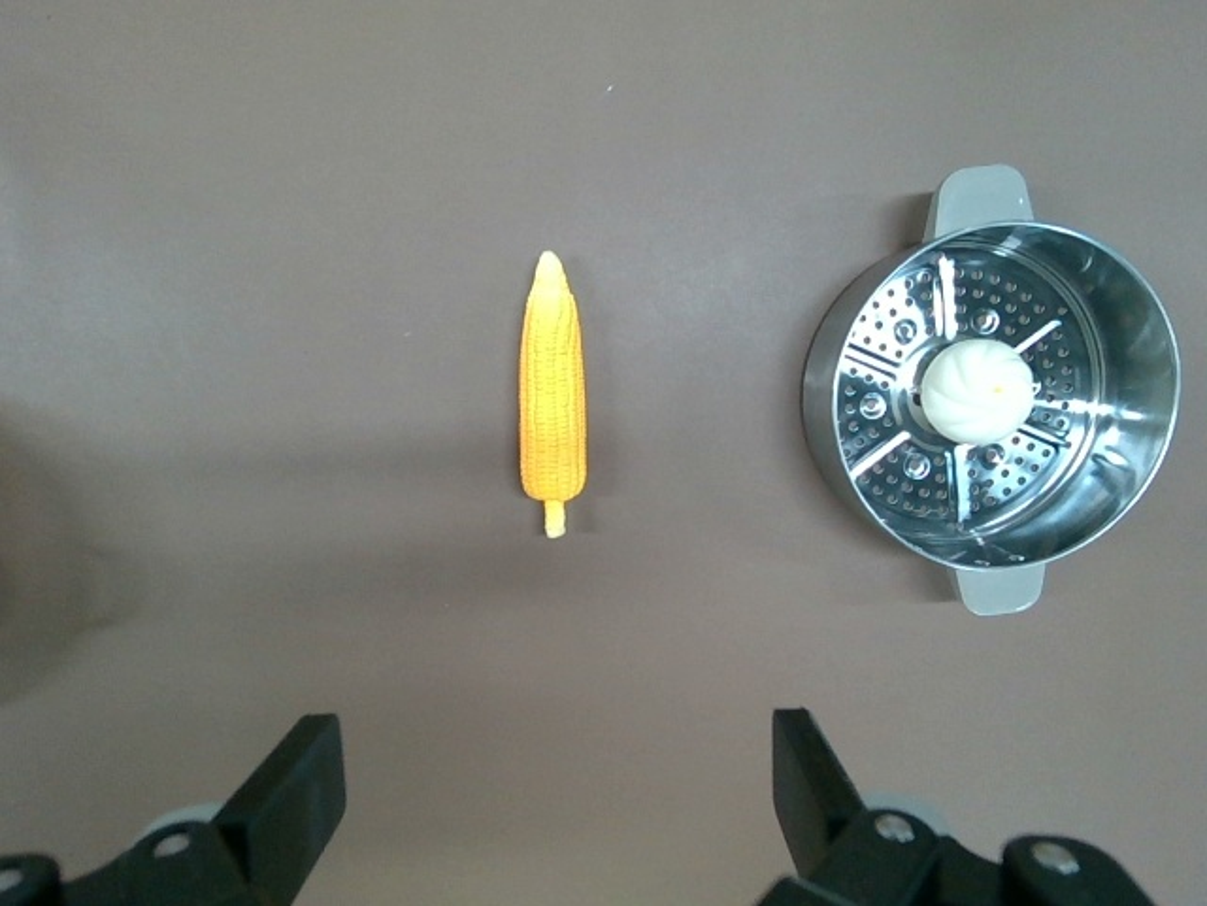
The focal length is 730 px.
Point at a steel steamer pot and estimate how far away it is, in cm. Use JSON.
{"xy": [830, 378], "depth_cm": 50.7}
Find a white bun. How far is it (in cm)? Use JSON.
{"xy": [975, 387], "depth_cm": 52.3}
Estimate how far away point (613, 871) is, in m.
0.623
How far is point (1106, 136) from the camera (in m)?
0.546
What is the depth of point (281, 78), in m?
0.537
